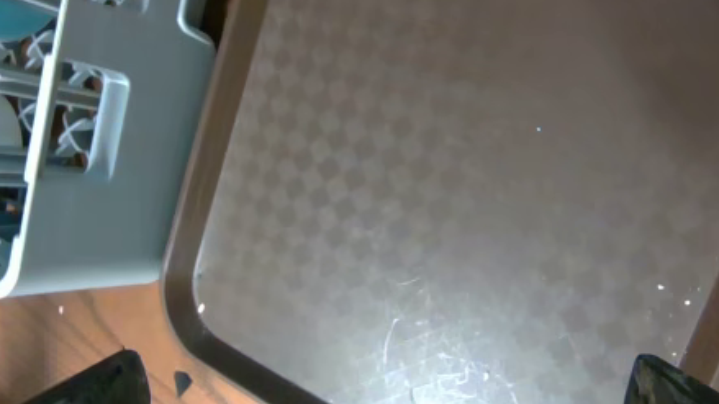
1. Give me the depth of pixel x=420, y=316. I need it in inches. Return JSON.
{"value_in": 11.1}
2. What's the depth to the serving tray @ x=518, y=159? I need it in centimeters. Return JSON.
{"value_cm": 25.8}
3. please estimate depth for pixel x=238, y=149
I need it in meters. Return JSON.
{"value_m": 0.334}
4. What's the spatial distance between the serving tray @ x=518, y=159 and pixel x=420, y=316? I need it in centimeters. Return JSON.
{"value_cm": 9.6}
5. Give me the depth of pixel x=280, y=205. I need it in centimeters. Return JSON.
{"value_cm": 32.1}
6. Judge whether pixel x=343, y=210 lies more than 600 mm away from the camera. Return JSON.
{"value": false}
